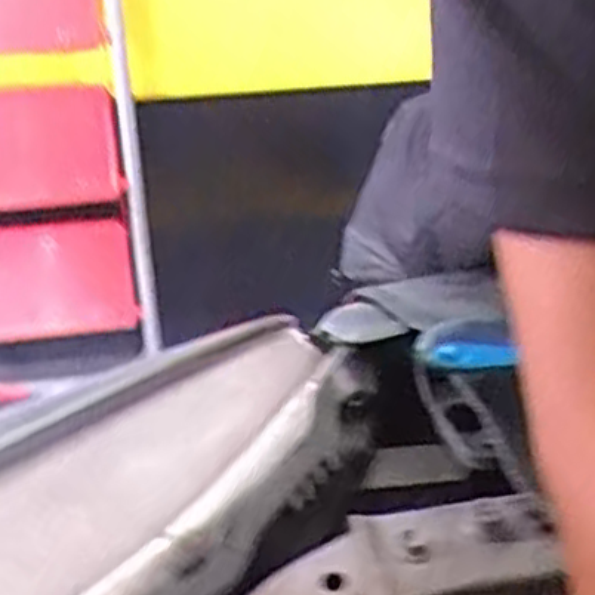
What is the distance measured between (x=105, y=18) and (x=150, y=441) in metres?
1.418

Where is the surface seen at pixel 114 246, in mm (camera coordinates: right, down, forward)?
(-357, -99, 1941)

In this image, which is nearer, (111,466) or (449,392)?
(111,466)

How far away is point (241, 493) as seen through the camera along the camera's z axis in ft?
1.389

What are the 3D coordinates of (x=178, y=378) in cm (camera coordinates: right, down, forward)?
(-6.1, 4.1, 50.5)

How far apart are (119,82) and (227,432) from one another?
4.655 feet

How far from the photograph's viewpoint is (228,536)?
15.48 inches

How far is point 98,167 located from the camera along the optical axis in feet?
6.174

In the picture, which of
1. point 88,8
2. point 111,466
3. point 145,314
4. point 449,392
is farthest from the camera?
point 145,314

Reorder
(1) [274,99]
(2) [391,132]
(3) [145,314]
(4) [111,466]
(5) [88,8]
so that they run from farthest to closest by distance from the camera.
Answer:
(1) [274,99], (3) [145,314], (5) [88,8], (2) [391,132], (4) [111,466]

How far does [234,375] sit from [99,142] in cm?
142.2

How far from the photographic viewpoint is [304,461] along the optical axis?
44.8 cm

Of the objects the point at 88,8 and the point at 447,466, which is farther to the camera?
the point at 88,8

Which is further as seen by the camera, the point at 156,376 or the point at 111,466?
the point at 156,376

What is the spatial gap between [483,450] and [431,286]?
0.129 metres

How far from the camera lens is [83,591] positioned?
1.205 feet

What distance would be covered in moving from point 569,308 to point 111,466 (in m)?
0.238

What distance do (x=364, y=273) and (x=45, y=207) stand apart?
1362 millimetres

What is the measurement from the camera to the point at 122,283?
1953 millimetres

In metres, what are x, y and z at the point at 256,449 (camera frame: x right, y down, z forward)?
(-0.019, 0.070, 0.452)

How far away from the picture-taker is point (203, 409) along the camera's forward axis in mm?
477

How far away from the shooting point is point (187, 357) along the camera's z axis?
1.721 feet

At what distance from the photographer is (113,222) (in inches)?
75.76
